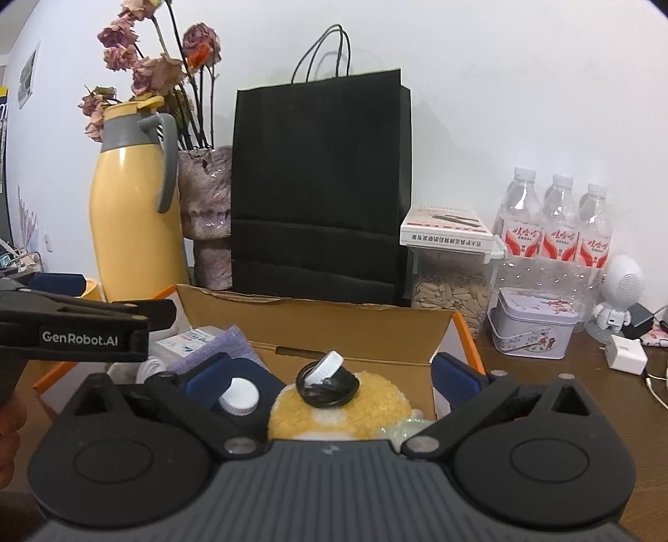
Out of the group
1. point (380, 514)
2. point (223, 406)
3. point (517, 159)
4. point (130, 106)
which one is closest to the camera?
point (380, 514)

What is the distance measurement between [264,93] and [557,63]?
17.73 inches

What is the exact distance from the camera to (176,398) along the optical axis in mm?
71

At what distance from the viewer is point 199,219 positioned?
0.46 metres

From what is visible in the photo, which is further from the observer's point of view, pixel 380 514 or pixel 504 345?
pixel 504 345

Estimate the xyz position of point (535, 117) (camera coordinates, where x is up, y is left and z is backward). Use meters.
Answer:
(0.238, -0.297, -0.341)

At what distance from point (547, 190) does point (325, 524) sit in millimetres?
488

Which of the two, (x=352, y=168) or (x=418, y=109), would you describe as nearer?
(x=352, y=168)

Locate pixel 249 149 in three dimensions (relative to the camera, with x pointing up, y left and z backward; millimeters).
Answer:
(187, 121, -409)

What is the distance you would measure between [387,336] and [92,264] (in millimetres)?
1089

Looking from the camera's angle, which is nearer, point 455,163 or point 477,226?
point 477,226

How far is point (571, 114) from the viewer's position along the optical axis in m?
0.31

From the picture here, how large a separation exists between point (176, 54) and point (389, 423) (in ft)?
2.49

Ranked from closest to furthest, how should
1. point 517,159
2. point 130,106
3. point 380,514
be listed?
point 380,514, point 130,106, point 517,159

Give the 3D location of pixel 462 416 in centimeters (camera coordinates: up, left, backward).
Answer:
(-3.3, -3.1, -6.5)

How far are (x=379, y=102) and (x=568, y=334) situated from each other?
1.203 ft

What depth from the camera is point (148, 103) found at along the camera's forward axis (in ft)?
0.96

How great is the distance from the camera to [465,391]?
98 millimetres

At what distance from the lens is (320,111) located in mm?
356

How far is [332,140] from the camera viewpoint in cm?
36.1

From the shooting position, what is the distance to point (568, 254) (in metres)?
0.34

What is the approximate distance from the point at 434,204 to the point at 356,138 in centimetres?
17.0

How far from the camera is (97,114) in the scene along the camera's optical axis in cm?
33.8
